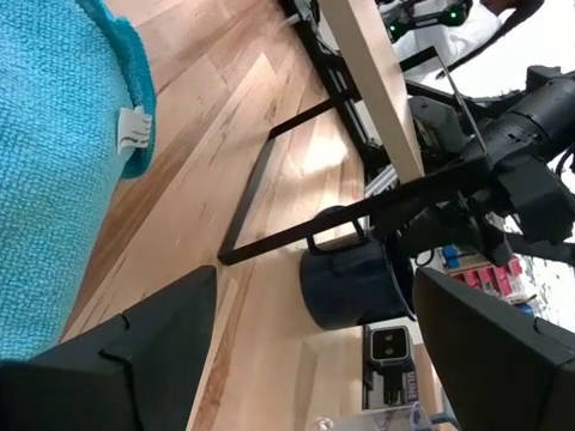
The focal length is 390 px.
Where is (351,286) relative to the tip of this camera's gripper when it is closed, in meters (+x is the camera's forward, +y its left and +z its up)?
(0.251, -0.049, -0.046)

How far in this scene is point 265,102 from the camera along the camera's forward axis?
0.46 meters

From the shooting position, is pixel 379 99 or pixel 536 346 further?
pixel 379 99

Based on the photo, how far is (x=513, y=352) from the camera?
0.07 m

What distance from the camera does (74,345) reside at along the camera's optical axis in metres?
0.06

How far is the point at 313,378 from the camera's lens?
34.6cm

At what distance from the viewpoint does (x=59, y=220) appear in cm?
14.6

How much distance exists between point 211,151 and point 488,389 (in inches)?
11.01

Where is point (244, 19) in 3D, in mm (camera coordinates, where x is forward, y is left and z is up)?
(482, 53, 243)

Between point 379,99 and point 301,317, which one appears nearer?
point 379,99

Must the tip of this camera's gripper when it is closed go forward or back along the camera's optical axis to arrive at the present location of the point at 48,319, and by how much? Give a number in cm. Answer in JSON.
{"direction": "forward", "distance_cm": 3.4}

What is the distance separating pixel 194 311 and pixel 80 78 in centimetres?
12.1

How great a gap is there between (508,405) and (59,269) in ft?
0.49

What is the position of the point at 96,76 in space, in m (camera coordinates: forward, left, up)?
(0.161, 0.079, 0.058)

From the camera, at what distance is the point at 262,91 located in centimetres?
45.8

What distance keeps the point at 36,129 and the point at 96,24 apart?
56 millimetres

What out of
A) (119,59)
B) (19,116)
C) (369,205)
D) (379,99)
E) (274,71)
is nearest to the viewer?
(19,116)

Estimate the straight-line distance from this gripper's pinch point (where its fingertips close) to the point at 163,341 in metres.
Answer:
0.05

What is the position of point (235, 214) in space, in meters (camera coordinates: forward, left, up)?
(0.320, 0.043, 0.000)

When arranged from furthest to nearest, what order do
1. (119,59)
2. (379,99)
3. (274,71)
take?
1. (274,71)
2. (379,99)
3. (119,59)

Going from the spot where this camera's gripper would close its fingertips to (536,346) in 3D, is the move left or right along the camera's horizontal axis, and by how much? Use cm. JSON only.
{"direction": "right", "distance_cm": 3.1}

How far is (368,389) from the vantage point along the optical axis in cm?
44.5

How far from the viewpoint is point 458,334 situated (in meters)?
0.08

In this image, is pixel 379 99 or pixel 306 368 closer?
pixel 379 99

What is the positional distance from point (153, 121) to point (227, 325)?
145 millimetres

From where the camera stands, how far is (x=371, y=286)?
0.35 metres

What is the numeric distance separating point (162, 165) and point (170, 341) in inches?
8.09
